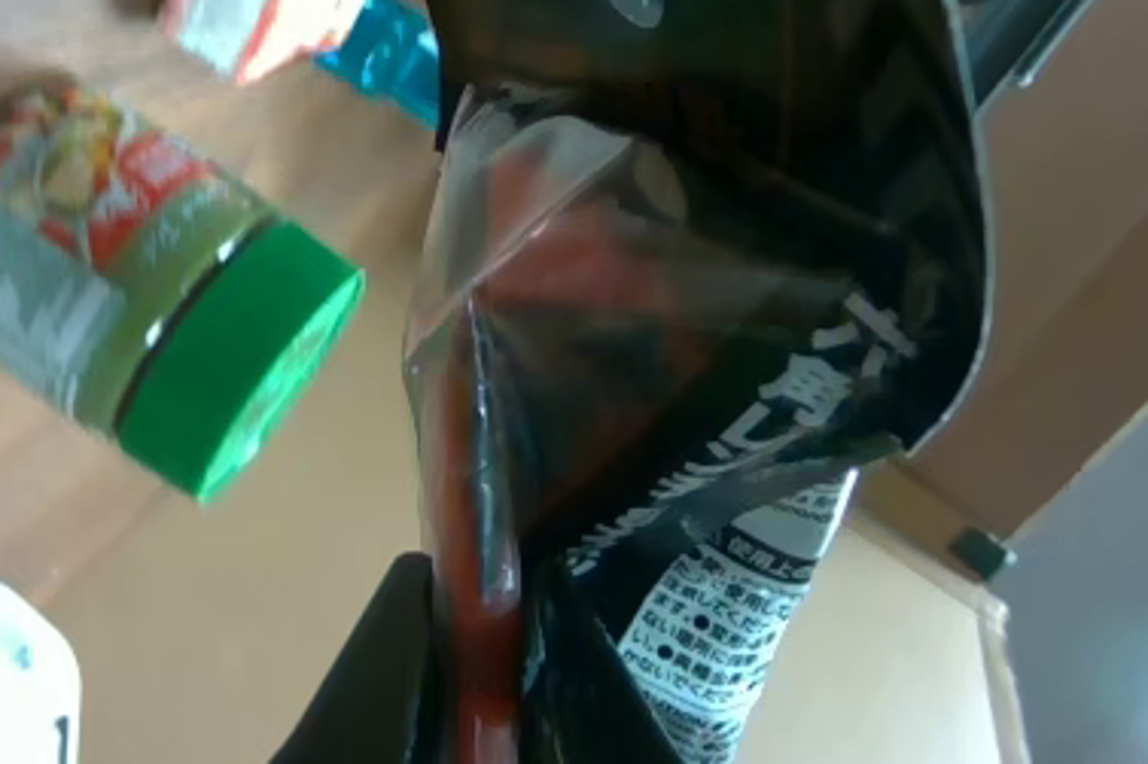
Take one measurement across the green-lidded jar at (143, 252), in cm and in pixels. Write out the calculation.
Real span ≈ 6.0 cm
Opposite edges: (43, 392), (208, 162)
Span in the image = √((208 − 43)² + (392 − 162)²) = 283 px
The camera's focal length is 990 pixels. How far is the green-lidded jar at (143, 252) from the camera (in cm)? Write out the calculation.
Depth = focal length × real span ÷ span in the image = 990 × 6.0 ÷ 283 = 21.0 cm
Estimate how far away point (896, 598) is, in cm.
106.3
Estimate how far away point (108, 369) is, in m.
0.199
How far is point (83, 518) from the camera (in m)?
0.530
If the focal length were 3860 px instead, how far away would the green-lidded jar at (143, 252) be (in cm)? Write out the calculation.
Depth = focal length × real span ÷ span in the image = 3860 × 6.0 ÷ 283 = 81.8 cm
